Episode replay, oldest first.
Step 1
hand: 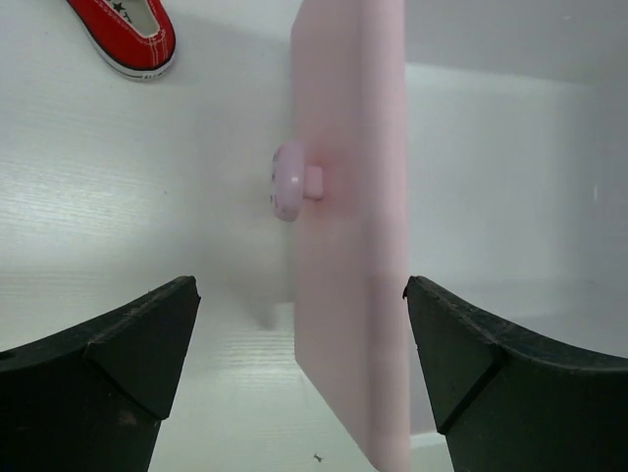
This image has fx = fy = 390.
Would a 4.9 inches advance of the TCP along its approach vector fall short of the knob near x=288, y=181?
No
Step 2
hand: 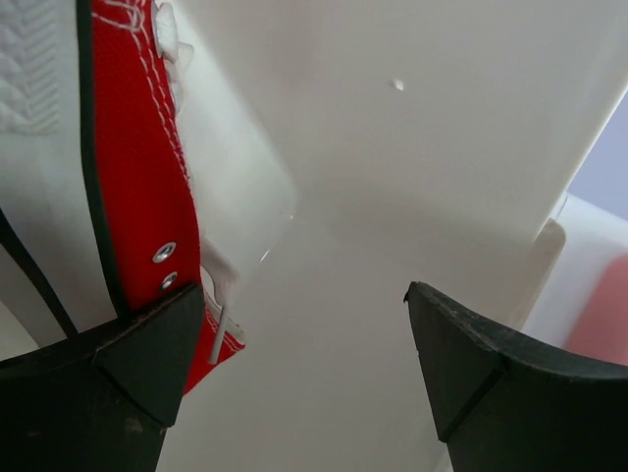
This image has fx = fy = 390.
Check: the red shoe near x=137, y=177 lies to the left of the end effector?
Yes
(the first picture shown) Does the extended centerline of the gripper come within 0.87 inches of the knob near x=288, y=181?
No
